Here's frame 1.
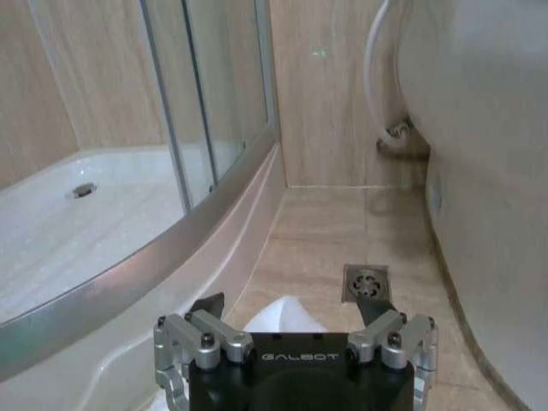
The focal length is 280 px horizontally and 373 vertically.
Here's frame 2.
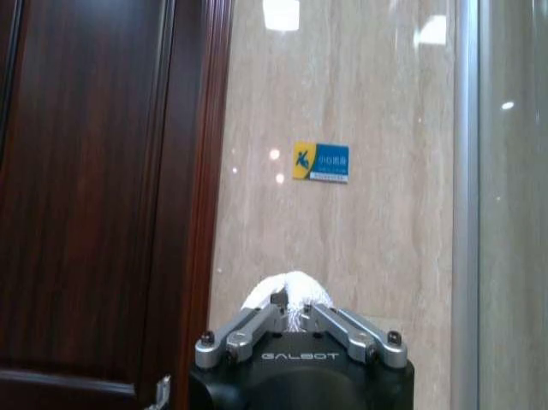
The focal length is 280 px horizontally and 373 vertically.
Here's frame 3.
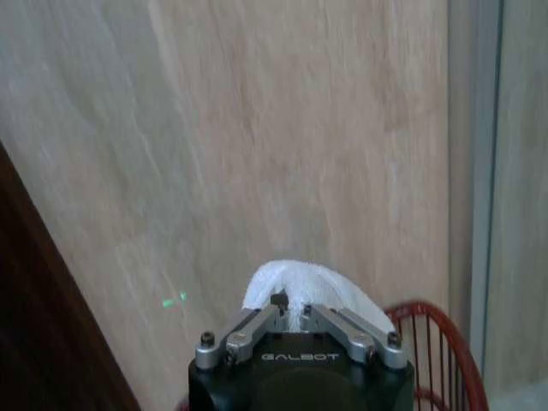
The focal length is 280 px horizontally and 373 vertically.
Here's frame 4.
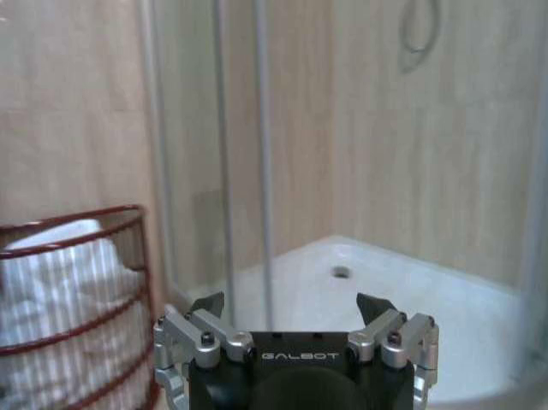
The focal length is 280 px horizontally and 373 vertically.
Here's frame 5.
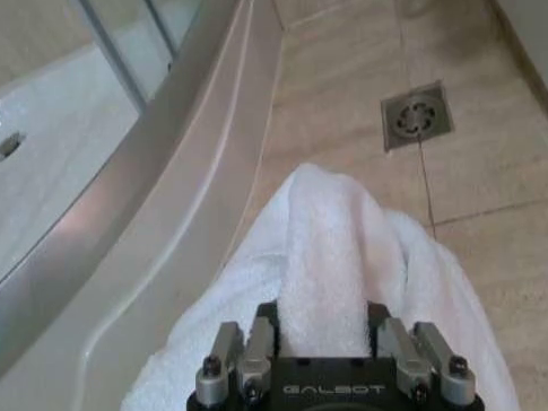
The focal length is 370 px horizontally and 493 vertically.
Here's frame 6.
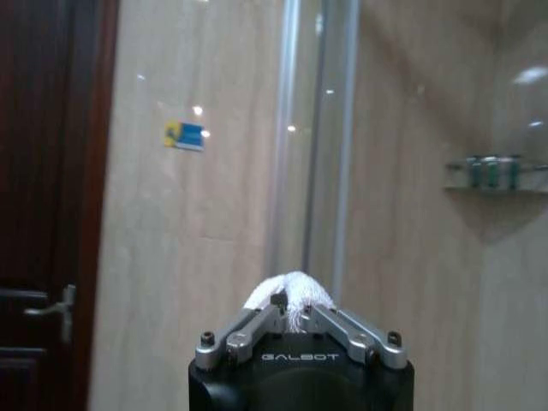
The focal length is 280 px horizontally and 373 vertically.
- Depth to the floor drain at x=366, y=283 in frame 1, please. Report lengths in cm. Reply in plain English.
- It's roughly 60.5 centimetres from the lens.
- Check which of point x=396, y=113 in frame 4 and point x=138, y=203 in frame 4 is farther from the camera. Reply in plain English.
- Point x=396, y=113 in frame 4 is the more distant one.
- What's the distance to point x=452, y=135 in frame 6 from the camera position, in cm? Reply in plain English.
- It's about 103.2 centimetres away.
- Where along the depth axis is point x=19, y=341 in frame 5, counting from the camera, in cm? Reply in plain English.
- Around 40.4 centimetres.
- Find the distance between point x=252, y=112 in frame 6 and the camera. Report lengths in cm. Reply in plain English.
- Point x=252, y=112 in frame 6 sits about 90.1 centimetres away.
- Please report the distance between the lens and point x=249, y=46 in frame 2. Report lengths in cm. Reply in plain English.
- It's about 61.9 centimetres away.
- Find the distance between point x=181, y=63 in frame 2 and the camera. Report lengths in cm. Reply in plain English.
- Estimated at 72.8 centimetres.
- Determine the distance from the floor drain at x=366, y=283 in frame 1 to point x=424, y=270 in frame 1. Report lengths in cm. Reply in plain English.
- Around 12.9 centimetres, point to point.
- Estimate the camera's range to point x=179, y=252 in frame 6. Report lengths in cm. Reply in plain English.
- I'd say 85.9 centimetres.
